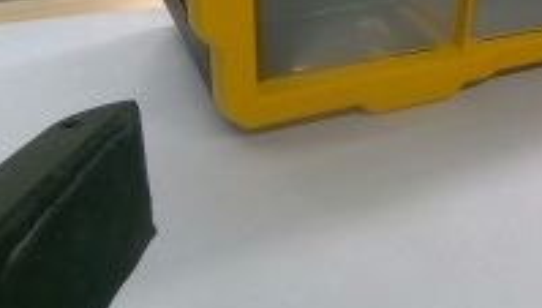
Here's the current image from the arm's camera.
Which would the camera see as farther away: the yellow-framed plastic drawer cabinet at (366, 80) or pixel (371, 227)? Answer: the yellow-framed plastic drawer cabinet at (366, 80)
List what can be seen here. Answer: Yellow-framed clear container, dark gripper finger, white surface
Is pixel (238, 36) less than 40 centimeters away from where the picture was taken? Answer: yep
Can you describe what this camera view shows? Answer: A yellow-framed container with clear panels sits on a plain white surface, and only its lower part is in view. A dark gripper finger reaches in from the lower left. The picture is a little blurry, with a strip of tan visible at the top left.
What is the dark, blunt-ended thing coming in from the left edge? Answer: It looks like a finger of the gripper.
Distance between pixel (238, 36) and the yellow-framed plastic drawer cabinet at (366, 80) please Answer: 7.3 centimeters
